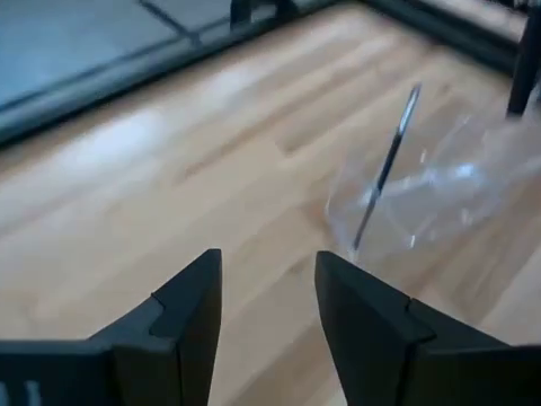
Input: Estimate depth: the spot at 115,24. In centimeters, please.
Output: Around 206.2 cm.
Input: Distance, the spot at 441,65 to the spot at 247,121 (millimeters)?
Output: Around 298 mm.
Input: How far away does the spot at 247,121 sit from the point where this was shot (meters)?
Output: Around 0.410 m.
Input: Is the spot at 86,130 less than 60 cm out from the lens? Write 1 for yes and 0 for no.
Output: 1
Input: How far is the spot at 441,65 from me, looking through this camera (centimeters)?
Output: Around 51.9 cm.
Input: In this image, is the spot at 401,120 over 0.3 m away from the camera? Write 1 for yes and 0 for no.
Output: 1
